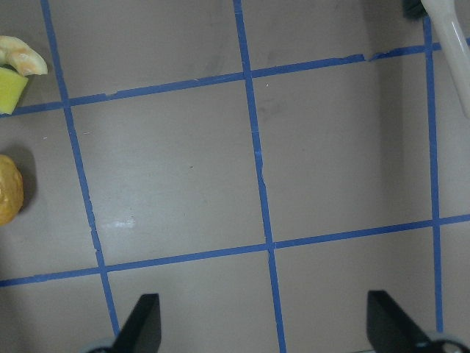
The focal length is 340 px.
how much further forward from fingertips to the brush handle
Use centimeters. 23.0
The brush handle sideways from the fingers: how far in centimeters? right: 23.1
I'm the arm. In my wrist camera, how far is the brush handle above or below where I'm pointing in centimeters? up: 18.1
